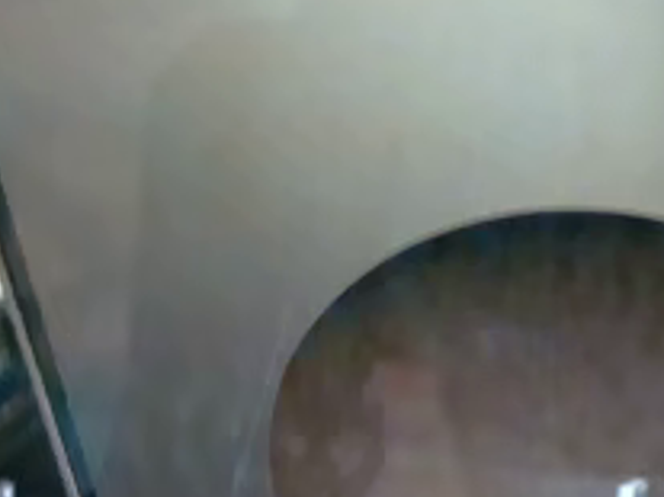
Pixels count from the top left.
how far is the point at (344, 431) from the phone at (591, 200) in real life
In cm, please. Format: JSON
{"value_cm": 2.4}

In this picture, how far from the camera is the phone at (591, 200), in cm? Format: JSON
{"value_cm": 6.2}

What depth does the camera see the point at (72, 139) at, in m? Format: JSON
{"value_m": 0.069}

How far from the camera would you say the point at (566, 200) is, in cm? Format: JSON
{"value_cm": 6.2}

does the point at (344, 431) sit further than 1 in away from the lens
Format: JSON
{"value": true}

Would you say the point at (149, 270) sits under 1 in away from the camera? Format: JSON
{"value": false}

